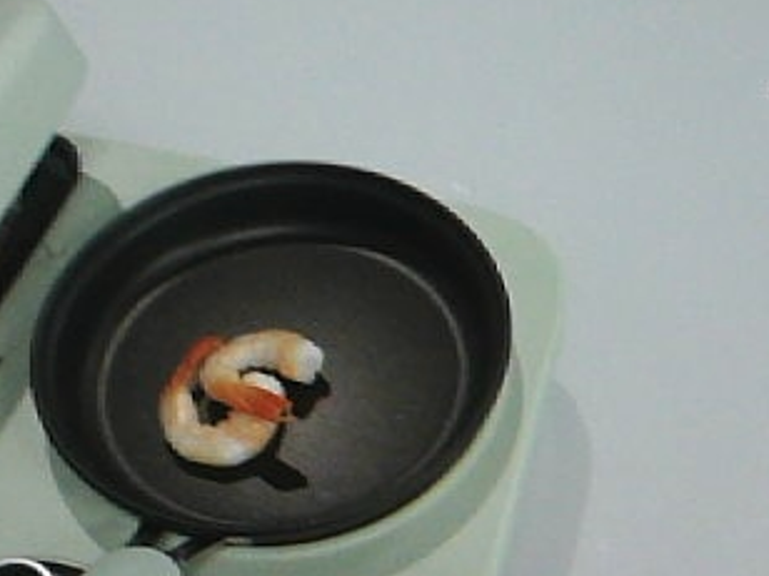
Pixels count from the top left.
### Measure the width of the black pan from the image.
Approx. 0.161 m.

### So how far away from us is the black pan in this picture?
Approx. 0.476 m.

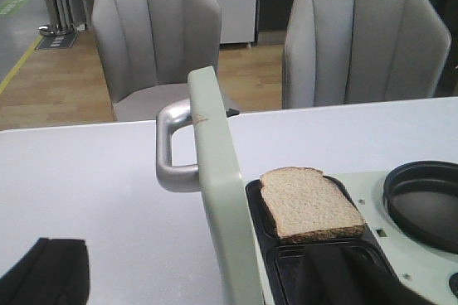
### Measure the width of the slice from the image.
Approx. 0.102 m.

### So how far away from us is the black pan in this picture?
Approx. 0.557 m.

